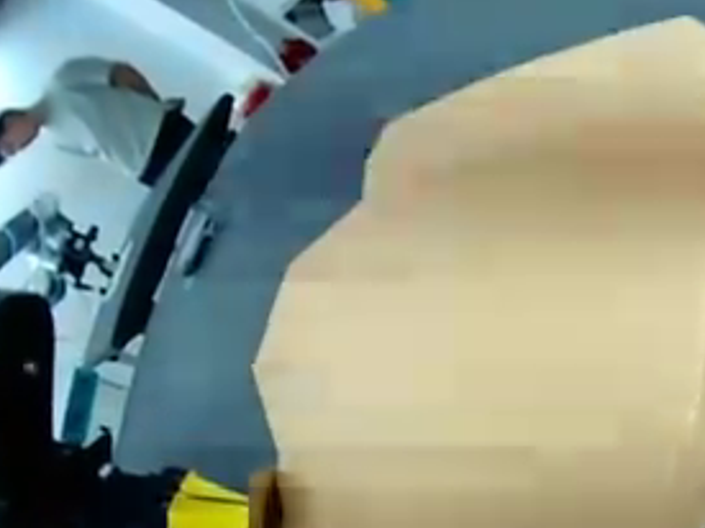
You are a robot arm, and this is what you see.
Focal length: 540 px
How do point <362, 198> and point <119, 442> compare, which is closer to the camera? Reply in plain English.
=> Comparing how far point <362, 198> and point <119, 442> are from the camera, the nearer is point <362, 198>.
Tell me how far into the scene point <442, 73> sits, measured from the camera. Reply in plain English.
=> Point <442, 73> sits 0.301 m from the camera.
From the camera's point of view, which is nearer: point <357, 316> or point <149, 244>? Reply in plain English.
=> In this photo, of point <357, 316> and point <149, 244>, the one closer to the camera is point <357, 316>.
Not the pixel distance, the real one: how far is point <357, 316> from point <262, 521>? Reply in plain English.
=> The distance of point <357, 316> from point <262, 521> is about 0.097 m.
